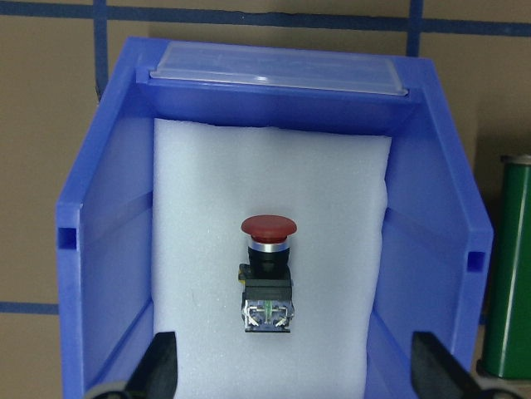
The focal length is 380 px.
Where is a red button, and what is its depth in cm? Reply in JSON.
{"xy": [268, 229], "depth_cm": 25.2}
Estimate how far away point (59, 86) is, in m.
0.295
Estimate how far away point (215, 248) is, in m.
0.289
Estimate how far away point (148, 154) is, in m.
0.265
